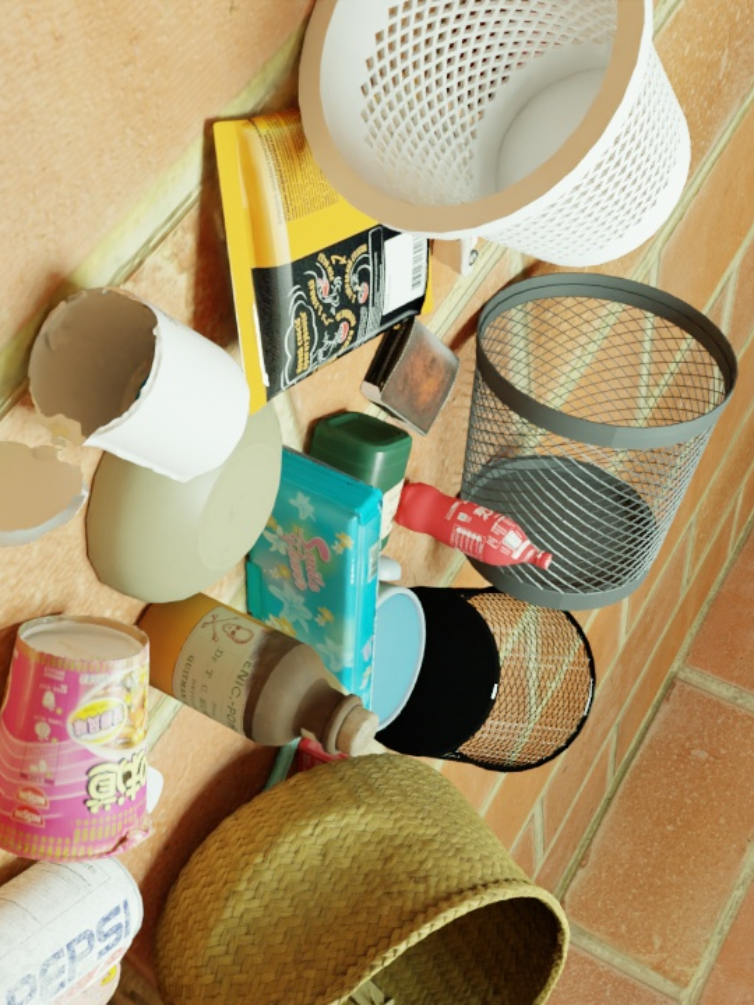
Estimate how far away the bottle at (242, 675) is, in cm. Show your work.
Opposite edges: (138, 617), (373, 743)
Real size ≈ 16.5 cm
Size in pixels = √((373 - 138)² + (743 - 617)²) = 267 px
Focal length ≈ 1280 px
Distance = focal length × real size / size in pixels = 1280 × 16.5 / 267 = 79.1 cm
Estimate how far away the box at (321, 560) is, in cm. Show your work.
Opposite edges: (284, 449), (369, 704)
Real size ≈ 18.8 cm
Size in pixels = √((369 - 284)² + (704 - 449)²) = 269 px
Distance = focal length × real size / size in pixels = 1280 × 18.8 / 269 = 89.5 cm
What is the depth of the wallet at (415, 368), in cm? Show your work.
Opposite edges: (434, 334), (387, 412)
Real size ≈ 7.1 cm
Size in pixels = √((434 - 387)² + (412 - 334)²) = 91 px
Distance = focal length × real size / size in pixels = 1280 × 7.1 / 91 = 99.9 cm
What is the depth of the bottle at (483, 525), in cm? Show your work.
Opposite edges: (399, 502), (551, 562)
Real size ≈ 13.6 cm
Size in pixels = √((551 - 399)² + (562 - 502)²) = 163 px
Distance = focal length × real size / size in pixels = 1280 × 13.6 / 163 = 106.8 cm
